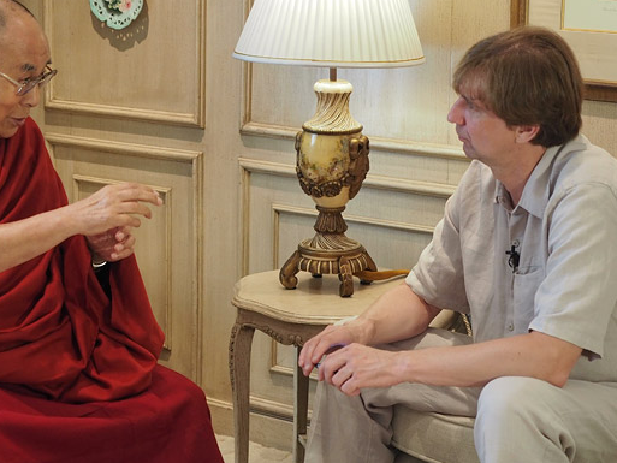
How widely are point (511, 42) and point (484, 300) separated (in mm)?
542

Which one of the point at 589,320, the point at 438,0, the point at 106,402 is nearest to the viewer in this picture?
the point at 589,320

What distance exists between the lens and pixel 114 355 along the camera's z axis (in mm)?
2487

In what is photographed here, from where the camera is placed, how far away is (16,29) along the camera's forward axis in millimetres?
2364

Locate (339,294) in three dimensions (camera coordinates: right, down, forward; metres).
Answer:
(0.08, 0.16, 2.73)

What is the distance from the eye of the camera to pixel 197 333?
11.7 feet

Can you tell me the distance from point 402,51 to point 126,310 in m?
0.91

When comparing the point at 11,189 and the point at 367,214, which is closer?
the point at 11,189

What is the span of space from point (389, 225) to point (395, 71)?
442 millimetres

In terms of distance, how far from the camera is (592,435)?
1.98 m

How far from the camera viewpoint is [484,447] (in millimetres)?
1926

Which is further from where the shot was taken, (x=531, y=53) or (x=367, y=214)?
(x=367, y=214)

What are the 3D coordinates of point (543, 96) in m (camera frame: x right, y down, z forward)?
(0.44, -0.25, 2.04)

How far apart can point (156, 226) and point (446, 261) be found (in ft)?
4.85

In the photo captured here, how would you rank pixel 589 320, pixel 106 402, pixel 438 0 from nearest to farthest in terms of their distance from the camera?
pixel 589 320 < pixel 106 402 < pixel 438 0

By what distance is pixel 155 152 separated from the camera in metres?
3.48

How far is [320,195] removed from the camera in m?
2.73

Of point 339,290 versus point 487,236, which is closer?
point 487,236

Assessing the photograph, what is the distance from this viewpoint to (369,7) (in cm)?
259

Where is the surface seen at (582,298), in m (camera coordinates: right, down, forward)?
(0.49, 0.12, 1.96)

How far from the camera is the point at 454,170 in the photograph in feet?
9.94

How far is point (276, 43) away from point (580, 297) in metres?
1.02

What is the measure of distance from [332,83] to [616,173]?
865 millimetres
